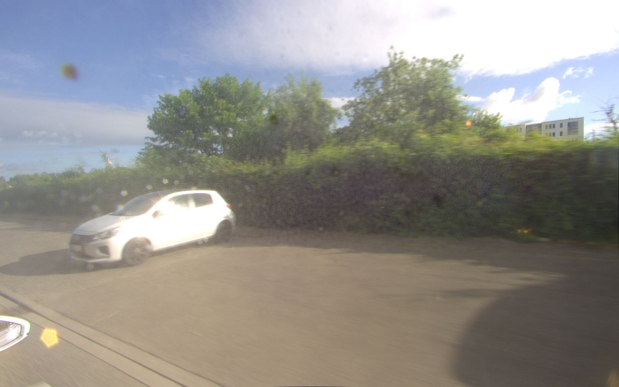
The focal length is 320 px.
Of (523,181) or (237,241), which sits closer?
(523,181)

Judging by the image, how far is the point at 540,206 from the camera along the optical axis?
695 cm

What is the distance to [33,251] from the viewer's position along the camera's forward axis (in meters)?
8.74

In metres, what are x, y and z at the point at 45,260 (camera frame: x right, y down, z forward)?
(-6.28, 1.40, 7.52)

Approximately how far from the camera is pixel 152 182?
48.8 feet

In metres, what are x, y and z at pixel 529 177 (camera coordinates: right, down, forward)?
(4.91, -0.47, 7.09)

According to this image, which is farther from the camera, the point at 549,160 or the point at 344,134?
the point at 344,134

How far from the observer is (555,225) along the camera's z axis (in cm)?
668

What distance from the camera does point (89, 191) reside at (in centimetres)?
1846

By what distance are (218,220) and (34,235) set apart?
333 inches

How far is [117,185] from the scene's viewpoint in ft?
53.7

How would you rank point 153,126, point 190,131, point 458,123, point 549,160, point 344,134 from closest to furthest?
point 549,160
point 458,123
point 344,134
point 190,131
point 153,126

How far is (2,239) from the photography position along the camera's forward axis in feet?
36.8

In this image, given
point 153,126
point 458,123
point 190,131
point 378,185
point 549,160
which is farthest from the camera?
point 153,126

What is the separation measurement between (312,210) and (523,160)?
548 centimetres

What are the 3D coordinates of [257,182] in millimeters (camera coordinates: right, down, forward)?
(-1822, -564, 11007)

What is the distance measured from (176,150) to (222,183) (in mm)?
12332

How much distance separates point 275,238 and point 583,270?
20.9 ft

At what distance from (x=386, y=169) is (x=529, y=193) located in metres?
3.29

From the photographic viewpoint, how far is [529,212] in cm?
705

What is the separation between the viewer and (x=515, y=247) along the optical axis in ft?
21.1

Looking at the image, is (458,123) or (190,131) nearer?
(458,123)

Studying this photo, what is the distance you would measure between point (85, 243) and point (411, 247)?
669 cm
